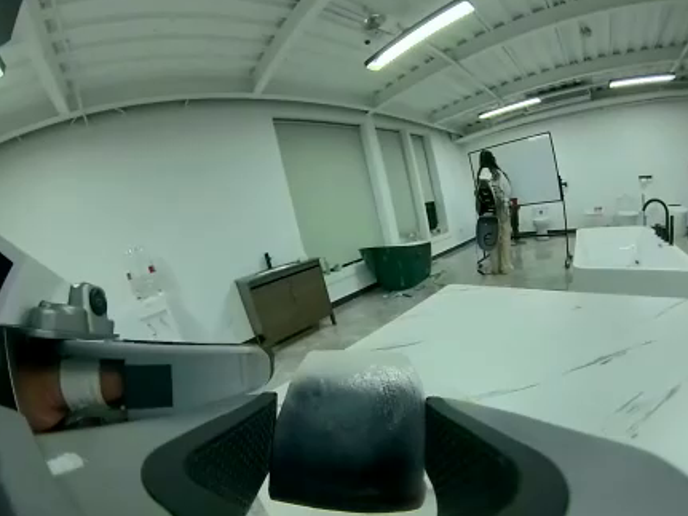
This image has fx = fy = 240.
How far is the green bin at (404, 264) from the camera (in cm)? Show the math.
Real size ≈ 242.3 cm
Edges: (371, 270), (431, 263)
Size in pixels = √((431 - 371)² + (270 - 263)²) = 60 px
Distance = focal length × real size / size in pixels = 240 × 242.3 / 60 = 969.2 cm
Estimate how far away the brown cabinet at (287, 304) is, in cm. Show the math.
Real size ≈ 199.7 cm
Edges: (275, 268), (298, 334)
Size in pixels = √((298 - 275)² + (334 - 268)²) = 70 px
Distance = focal length × real size / size in pixels = 240 × 199.7 / 70 = 684.7 cm
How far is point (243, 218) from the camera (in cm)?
713.4
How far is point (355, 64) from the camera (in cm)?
686.1
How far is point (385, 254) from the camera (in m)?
9.180
